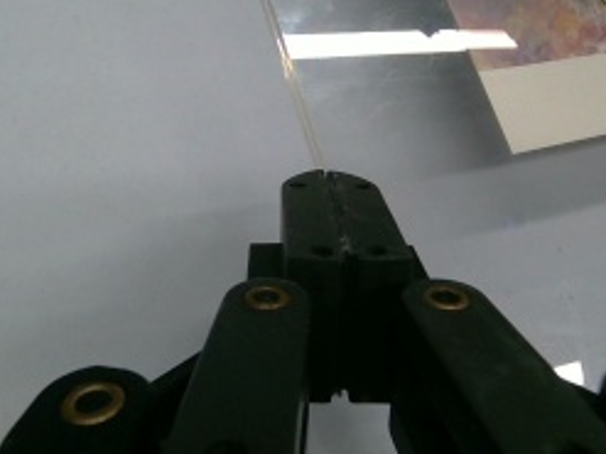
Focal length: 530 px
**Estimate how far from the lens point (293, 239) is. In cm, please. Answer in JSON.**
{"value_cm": 9}

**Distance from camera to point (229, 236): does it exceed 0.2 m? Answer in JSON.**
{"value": false}

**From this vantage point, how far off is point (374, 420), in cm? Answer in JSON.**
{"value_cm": 11}

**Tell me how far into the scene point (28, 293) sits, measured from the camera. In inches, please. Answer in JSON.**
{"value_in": 4}

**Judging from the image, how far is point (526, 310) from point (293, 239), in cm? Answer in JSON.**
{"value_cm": 8}

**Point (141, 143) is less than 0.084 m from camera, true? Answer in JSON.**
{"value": false}

